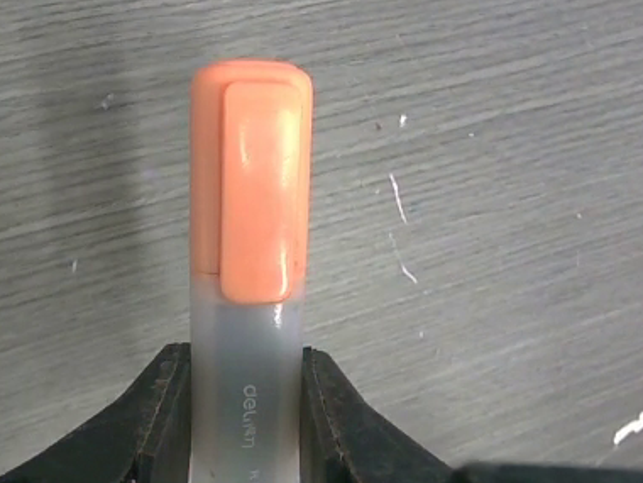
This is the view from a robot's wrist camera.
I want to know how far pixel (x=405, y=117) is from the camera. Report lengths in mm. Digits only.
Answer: 223
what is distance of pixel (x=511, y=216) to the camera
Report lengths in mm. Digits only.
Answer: 244
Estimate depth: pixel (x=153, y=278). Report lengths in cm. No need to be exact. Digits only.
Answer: 20
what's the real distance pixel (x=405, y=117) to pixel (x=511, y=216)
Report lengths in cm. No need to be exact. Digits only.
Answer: 5
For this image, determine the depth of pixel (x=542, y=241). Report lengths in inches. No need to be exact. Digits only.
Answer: 10
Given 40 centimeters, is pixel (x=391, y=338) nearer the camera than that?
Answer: Yes
